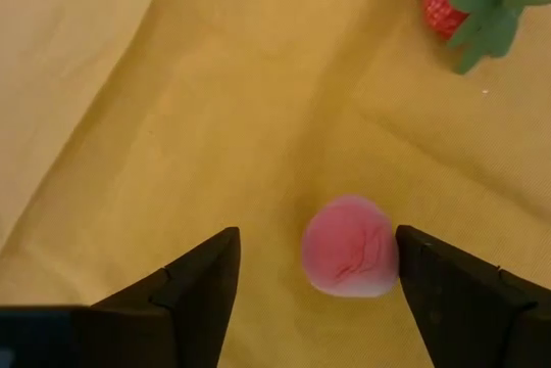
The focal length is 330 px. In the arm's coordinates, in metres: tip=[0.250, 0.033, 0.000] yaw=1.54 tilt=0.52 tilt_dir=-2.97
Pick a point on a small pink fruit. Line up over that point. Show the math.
Small pink fruit: pixel (350, 246)
Spot straight below the gripper: (311, 245)
Error right in the image ≈ 0.012 m
Error up in the image ≈ -0.001 m
Image right, in the arm's axes = (cos(yaw), sin(yaw)) = (cos(1.54), sin(1.54)) = (0.031, 1.000)
Image up, in the arm's axes = (-sin(yaw), cos(yaw)) = (-1.000, 0.031)
Move = error right * image right + error up * image up = 0.012 * (0.031, 1.000) + (-0.001) * (-1.000, 0.031) = (0.001, 0.012) m
New position = tip + move = (0.250, 0.033) + (0.001, 0.012) = (0.251, 0.045) m
Length of the move = sqrt(0.001^2 + 0.012^2) = 0.012 m
Lined up to begin with (within 0.02 m)? 0.012 < 0.02, so yes
